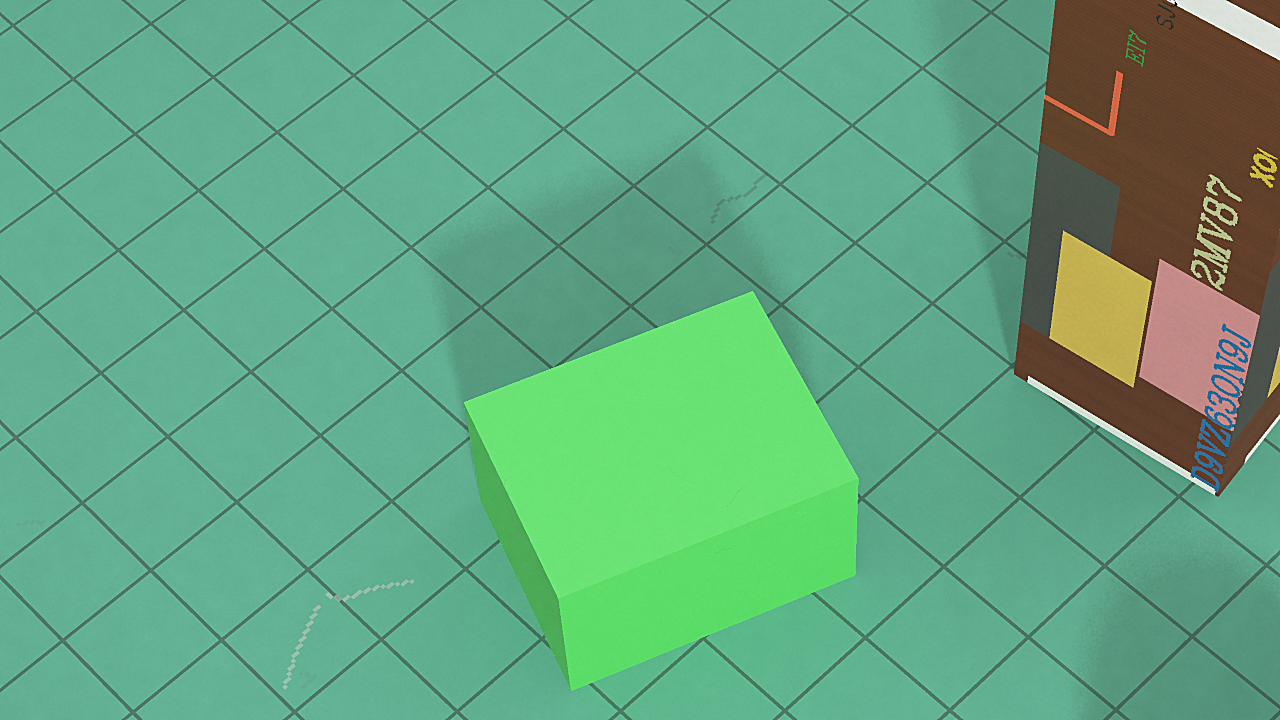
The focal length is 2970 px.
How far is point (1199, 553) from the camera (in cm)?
42.2
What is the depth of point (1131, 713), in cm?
40.9
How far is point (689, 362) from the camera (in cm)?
41.2
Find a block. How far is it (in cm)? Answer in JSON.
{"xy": [664, 488], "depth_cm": 40.1}
